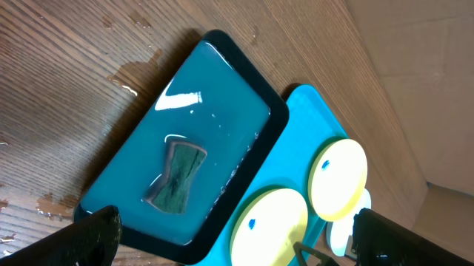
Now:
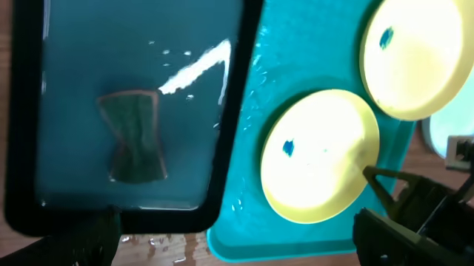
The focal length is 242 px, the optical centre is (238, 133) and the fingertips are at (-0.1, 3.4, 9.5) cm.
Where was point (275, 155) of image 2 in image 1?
[244, 226]
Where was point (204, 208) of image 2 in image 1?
[189, 247]
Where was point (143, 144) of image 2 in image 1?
[184, 184]
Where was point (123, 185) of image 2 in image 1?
[146, 208]
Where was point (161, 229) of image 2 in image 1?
[156, 252]
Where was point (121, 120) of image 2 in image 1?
[183, 163]
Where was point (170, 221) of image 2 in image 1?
[162, 247]
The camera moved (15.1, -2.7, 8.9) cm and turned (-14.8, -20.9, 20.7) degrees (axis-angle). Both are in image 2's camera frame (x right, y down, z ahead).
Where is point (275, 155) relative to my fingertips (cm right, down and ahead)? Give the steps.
Match in image 1: (244, 226)
Lens distortion: small
Corrected for the turn = (244, 226) rotated by (14.8, 20.9, -20.7) degrees = (356, 141)
Parallax in x = 356 - 275 = 81 px
Pixels from centre = 356 - 238 = 118 px
Depth = (focal length · move right - pixels from centre · move ahead) / parallax = (242 · 15.1 - 118 · 8.9) / 81 = (3654.2 - 1050.2) / 81 = 2604 / 81 = 32.1 cm
Right of the camera = (x - centre x) · depth / focal length = (275 - 238) · 32.1 / 242 = 4.9 cm
Down from the camera = (y - centre y) · depth / focal length = (155 - 133) · 32.1 / 242 = 2.9 cm
Offset = (right, down, depth) - fingertips = (4.9, 2.9, 32.1) - (-0.1, 3.4, 9.5) = (5.0, -0.5, 22.6) cm
Would the fingertips close on that exact spot? no
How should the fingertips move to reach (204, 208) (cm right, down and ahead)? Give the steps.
Match in image 1: (189, 247)
Lens distortion: small
Corrected for the turn = (189, 247) rotated by (14.8, 20.9, -20.7) degrees = (307, 173)
Parallax in x = 307 - 204 = 103 px
Pixels from centre = 307 - 238 = 69 px
Depth = (focal length · move right - pixels from centre · move ahead) / parallax = (242 · 15.1 - 69 · 8.9) / 103 = (3654.2 - 614.1) / 103 = 3040.1 / 103 = 29.5 cm
Right of the camera ≈ -4.2 cm
Down from the camera ≈ 9.3 cm
Offset = (right, down, depth) - fingertips = (-4.2, 9.3, 29.5) - (-0.1, 3.4, 9.5) = (-4.1, 5.9, 20.0) cm
Would the fingertips close on that exact spot? no
